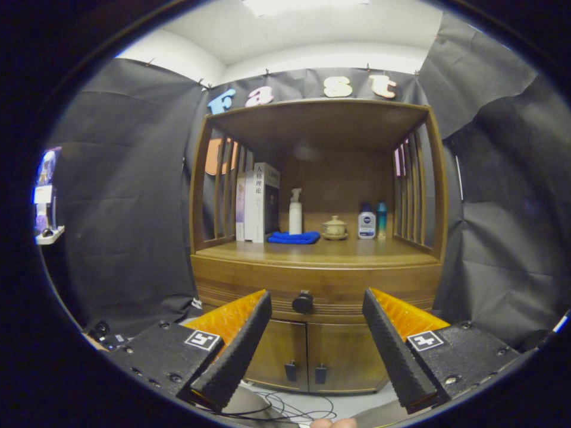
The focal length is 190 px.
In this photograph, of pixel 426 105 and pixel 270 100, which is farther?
pixel 270 100

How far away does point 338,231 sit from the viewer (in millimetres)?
584

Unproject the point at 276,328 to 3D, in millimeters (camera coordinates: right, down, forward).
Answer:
(-33, 277, 338)

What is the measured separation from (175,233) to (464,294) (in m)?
1.711

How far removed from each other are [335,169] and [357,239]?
295 mm

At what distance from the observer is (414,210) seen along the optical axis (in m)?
0.410

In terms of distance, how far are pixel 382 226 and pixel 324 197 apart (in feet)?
0.782

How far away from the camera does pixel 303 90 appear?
1029 millimetres

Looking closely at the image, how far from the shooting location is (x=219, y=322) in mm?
91

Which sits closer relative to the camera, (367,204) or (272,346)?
(272,346)

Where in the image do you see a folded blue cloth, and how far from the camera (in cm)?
(293,239), 55.0 cm

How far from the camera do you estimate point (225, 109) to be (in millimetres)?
1165

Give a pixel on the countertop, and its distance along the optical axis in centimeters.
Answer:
[315, 251], 44.5 centimeters

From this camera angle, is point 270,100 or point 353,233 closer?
point 353,233

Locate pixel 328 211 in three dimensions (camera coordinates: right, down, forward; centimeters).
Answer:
(15.2, -0.9, 66.8)

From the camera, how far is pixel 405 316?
8.1cm

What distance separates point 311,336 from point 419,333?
34.8 centimetres

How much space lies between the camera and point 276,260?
14.50 inches

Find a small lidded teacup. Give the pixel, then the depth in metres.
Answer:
(333,227), 0.584 metres

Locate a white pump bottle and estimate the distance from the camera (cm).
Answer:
(294,211), 64.7 cm

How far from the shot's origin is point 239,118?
0.436 m
